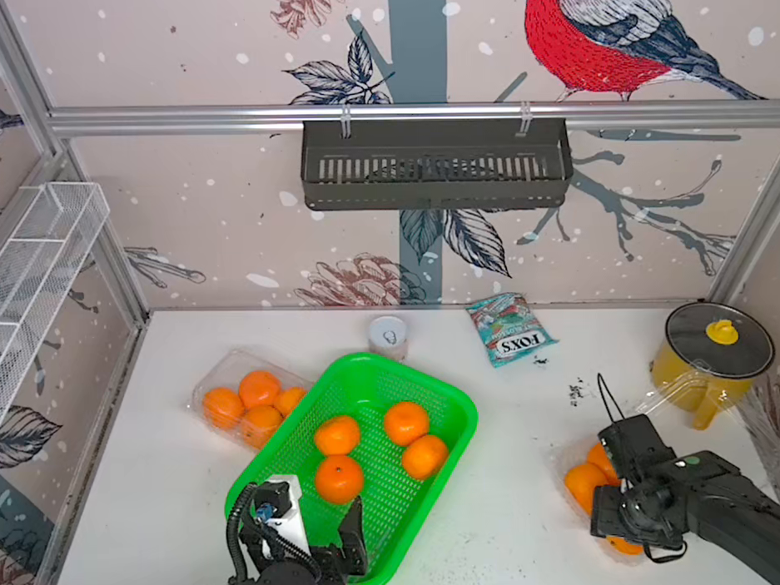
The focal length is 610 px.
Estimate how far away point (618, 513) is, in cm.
78.6
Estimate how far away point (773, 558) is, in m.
0.517
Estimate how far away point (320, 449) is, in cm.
97.5
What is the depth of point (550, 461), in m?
0.941
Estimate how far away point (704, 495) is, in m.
0.589
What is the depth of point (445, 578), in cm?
88.1
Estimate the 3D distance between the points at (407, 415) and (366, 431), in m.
0.087
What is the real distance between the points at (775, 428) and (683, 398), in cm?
25.2
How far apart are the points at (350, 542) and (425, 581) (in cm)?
26.5
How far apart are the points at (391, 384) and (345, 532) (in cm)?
40.6
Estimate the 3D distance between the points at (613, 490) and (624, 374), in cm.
37.6
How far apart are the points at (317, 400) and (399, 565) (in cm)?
30.7
